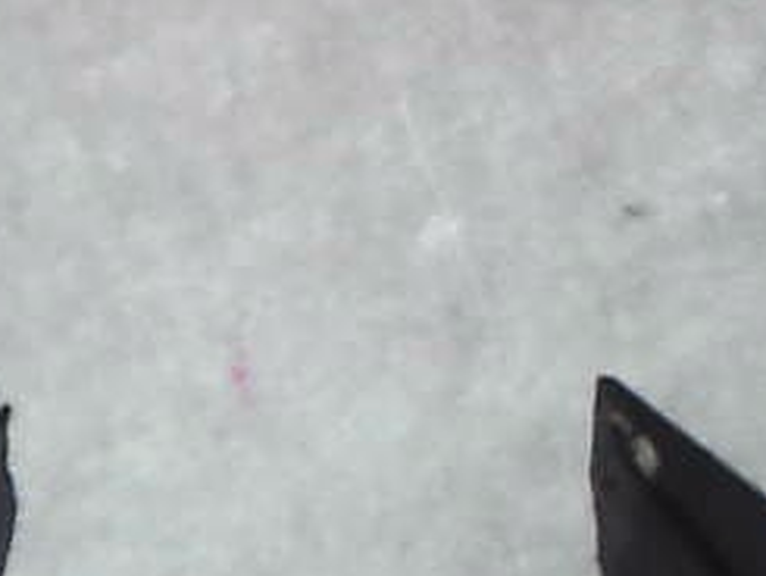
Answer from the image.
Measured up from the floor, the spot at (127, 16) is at 0 millimetres.
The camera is 194 millimetres above the floor.
